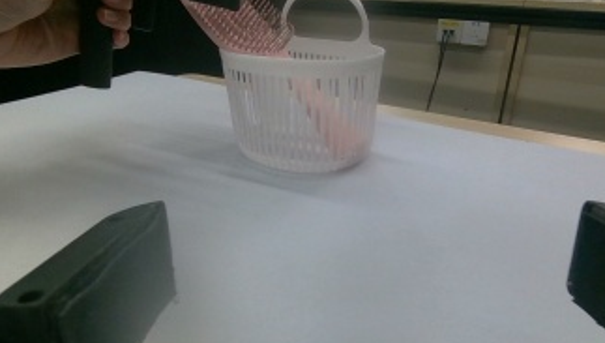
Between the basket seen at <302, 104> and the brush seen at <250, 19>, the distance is 10.2 cm.
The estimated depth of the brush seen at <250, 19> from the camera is 35.3 cm.
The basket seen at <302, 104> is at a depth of 30.5 cm.
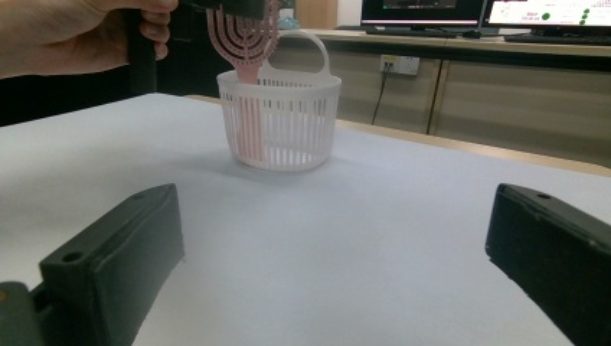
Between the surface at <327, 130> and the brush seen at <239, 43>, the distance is 12.7 cm.
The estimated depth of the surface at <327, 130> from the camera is 34.2 cm.
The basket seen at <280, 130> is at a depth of 31.5 cm.
